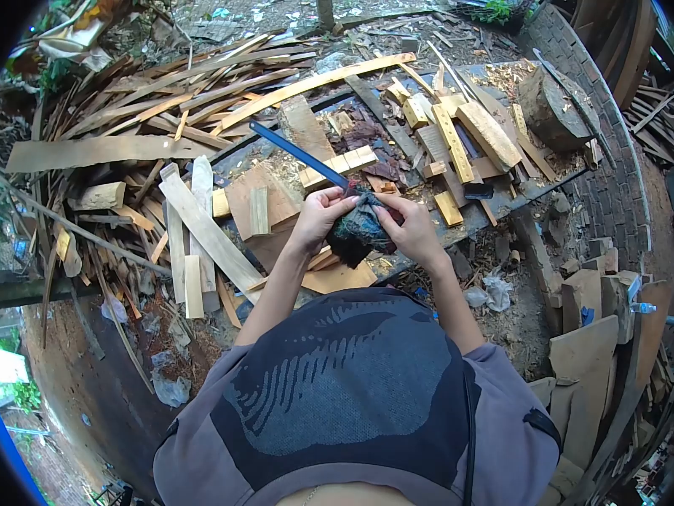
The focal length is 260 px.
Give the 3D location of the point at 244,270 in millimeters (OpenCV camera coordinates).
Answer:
(-288, 52, 765)

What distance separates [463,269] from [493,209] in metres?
0.668

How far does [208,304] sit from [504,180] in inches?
44.48

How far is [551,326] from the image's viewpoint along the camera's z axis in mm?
1335

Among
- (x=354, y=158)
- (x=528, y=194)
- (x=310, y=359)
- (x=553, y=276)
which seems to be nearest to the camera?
(x=310, y=359)

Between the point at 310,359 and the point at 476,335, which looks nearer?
the point at 310,359

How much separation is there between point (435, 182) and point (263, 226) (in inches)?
22.52

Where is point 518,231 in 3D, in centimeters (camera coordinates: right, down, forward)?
(116.3, -14.4, 136.3)

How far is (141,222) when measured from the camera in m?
1.241

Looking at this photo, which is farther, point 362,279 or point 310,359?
point 362,279

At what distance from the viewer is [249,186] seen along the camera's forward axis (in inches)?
25.78

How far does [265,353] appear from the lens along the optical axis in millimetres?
248

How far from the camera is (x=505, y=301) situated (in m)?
1.333

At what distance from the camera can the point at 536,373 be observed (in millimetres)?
1384

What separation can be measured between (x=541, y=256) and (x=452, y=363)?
160.0 centimetres

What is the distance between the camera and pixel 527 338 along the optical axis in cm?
137.3

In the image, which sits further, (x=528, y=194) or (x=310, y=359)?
(x=528, y=194)

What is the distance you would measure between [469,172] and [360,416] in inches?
30.96

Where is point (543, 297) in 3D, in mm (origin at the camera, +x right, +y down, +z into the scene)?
(1403, 295, 1330)

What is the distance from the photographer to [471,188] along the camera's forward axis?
0.752 meters

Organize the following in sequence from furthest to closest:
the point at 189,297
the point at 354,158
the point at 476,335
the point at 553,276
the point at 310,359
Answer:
1. the point at 553,276
2. the point at 189,297
3. the point at 354,158
4. the point at 476,335
5. the point at 310,359

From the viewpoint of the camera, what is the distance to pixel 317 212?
0.363m

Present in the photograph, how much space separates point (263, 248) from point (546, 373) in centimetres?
217.3
